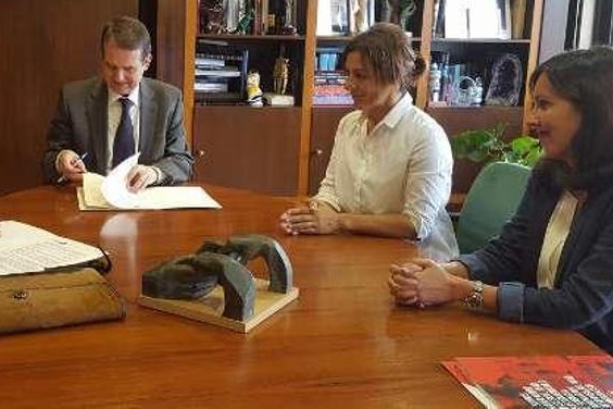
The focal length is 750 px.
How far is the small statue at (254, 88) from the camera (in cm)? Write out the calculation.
Edge pixels: (254, 70), (254, 105)
Actual span ~ 17.6 cm
Span in the image = 105 - 70 = 35 px
Depth = focal length * actual span / span in the image = 750 * 17.6 / 35 = 377.1 cm
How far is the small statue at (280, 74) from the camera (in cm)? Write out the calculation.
Edge pixels: (280, 55), (280, 94)
Actual span ~ 19.9 cm
Span in the image = 94 - 55 = 39 px
Depth = focal length * actual span / span in the image = 750 * 19.9 / 39 = 382.7 cm
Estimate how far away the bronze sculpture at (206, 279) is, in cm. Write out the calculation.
Edge pixels: (142, 296), (293, 268)
Actual span ~ 27.6 cm
Span in the image = sqrt((293 - 142)**2 + (296 - 268)**2) = 154 px
Depth = focal length * actual span / span in the image = 750 * 27.6 / 154 = 134.4 cm
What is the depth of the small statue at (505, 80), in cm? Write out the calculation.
Edge pixels: (504, 53), (504, 106)
Actual span ~ 28.3 cm
Span in the image = 106 - 53 = 53 px
Depth = focal length * actual span / span in the image = 750 * 28.3 / 53 = 400.5 cm
